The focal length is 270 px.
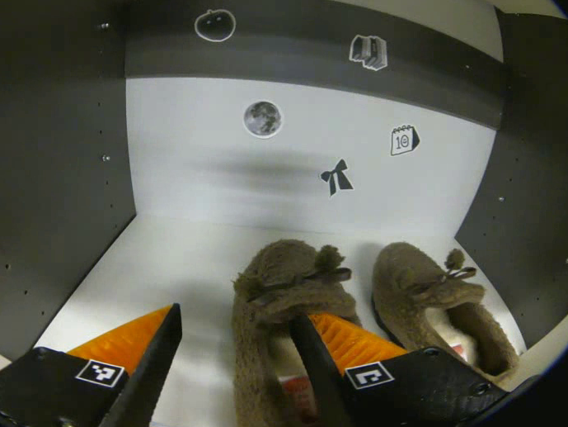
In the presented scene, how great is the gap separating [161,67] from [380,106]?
24.2cm

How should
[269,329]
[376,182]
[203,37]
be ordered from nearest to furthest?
[269,329]
[203,37]
[376,182]

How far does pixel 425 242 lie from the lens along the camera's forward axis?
36.4 centimetres

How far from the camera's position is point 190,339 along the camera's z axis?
0.594 feet

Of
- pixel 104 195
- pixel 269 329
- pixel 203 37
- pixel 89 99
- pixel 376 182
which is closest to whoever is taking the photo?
pixel 269 329

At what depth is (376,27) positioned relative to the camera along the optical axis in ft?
0.647

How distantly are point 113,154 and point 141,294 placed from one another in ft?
0.568

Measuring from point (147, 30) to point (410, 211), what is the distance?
415 millimetres

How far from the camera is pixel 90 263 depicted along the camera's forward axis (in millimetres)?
215

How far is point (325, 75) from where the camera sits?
0.769ft

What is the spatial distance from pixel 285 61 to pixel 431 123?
19.0cm

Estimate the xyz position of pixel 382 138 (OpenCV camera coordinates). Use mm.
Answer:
(116, -95, 280)

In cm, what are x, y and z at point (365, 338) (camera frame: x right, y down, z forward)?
(4.0, 6.6, 10.7)

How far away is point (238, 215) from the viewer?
0.339m

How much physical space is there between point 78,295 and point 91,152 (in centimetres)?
15.9

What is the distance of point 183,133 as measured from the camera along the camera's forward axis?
26.6cm

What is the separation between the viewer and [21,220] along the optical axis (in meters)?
0.114

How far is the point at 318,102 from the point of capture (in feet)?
0.827

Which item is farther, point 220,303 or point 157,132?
point 157,132

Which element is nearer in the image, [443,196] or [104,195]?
[104,195]

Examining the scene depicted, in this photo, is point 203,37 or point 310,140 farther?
point 310,140

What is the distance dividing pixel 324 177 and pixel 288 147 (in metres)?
0.062

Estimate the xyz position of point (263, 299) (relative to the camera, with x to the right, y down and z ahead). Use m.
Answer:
(-0.011, 0.058, 0.149)
